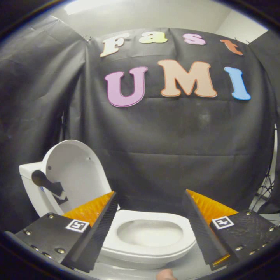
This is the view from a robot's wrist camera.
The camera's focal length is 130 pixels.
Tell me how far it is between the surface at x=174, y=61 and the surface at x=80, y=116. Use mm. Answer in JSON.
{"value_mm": 788}

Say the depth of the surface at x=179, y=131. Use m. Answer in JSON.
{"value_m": 0.725}

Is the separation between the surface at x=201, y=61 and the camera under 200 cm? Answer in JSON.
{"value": true}

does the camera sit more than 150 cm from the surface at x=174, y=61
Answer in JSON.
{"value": false}

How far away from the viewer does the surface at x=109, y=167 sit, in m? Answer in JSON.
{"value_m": 0.828}

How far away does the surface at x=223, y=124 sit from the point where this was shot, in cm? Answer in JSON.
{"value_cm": 64.9}

